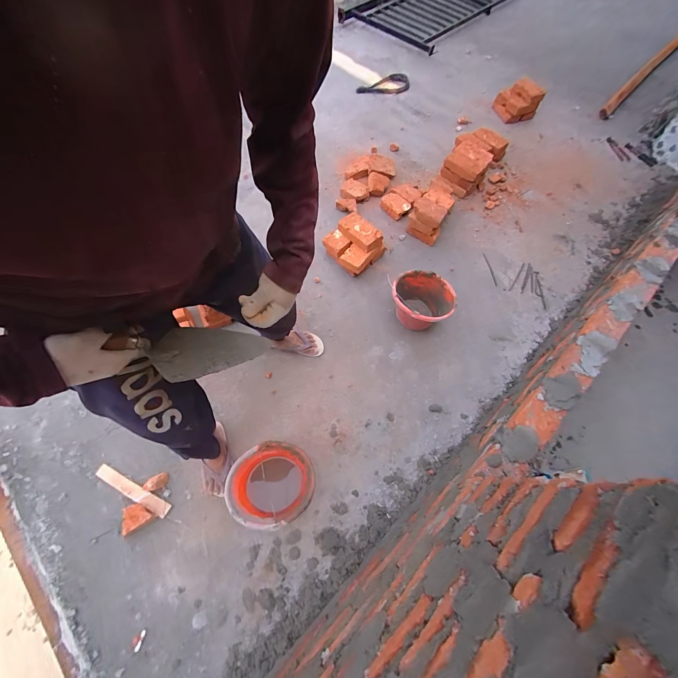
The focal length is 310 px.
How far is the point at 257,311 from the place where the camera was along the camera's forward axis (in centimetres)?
52.1

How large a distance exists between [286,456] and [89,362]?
2.441 ft

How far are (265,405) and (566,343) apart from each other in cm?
111.9

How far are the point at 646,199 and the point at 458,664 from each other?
7.932ft

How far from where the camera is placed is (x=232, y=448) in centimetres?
107.0

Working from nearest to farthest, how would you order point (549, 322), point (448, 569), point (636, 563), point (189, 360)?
point (636, 563)
point (189, 360)
point (448, 569)
point (549, 322)

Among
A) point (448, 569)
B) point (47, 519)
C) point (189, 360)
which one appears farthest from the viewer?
point (47, 519)

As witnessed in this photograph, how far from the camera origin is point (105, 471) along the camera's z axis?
1012mm

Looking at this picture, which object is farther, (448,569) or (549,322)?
(549,322)

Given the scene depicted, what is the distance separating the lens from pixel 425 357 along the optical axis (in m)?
1.260

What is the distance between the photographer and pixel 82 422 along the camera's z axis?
109.3 centimetres

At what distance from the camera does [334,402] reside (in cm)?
117.2

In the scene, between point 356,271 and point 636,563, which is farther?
point 356,271

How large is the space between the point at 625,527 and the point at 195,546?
107.0 centimetres

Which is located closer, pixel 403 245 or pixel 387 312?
pixel 387 312

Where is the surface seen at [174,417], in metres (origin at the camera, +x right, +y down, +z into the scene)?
(-0.309, 0.147, 0.573)

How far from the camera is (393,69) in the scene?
214.3 centimetres

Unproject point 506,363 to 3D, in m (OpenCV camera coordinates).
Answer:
(0.693, 0.101, 1.267)

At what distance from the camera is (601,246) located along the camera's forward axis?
5.367 ft

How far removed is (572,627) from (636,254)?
1650mm

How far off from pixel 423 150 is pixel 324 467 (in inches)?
75.11

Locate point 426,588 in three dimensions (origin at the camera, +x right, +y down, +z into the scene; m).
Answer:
(0.158, 0.449, 0.549)

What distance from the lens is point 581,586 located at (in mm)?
320
